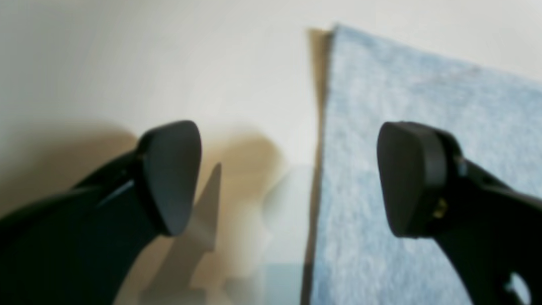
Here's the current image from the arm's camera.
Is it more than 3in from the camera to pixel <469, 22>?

Yes

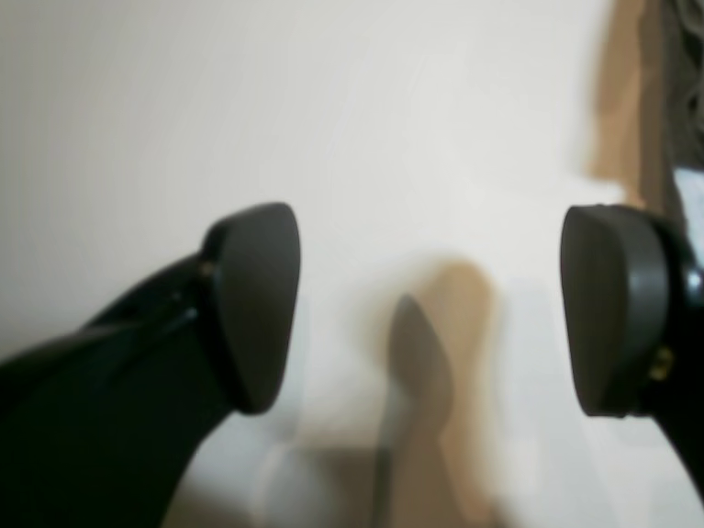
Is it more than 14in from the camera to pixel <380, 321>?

No

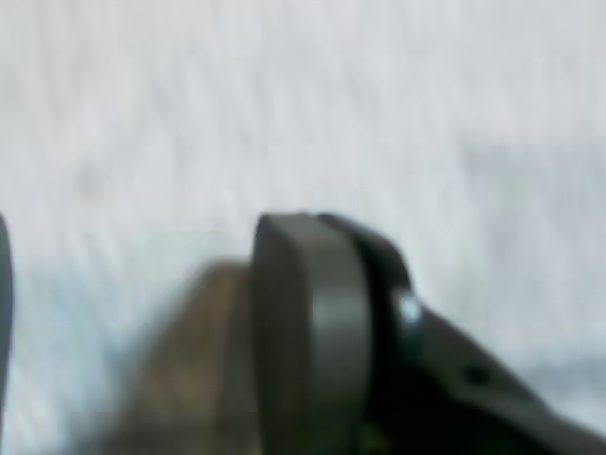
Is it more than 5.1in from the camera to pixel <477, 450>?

No

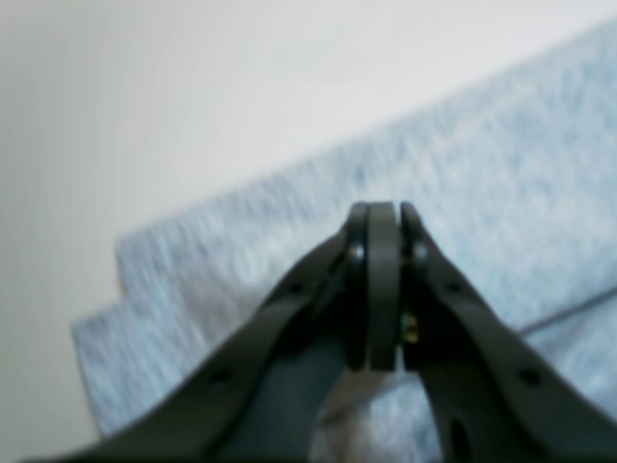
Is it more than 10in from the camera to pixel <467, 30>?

No

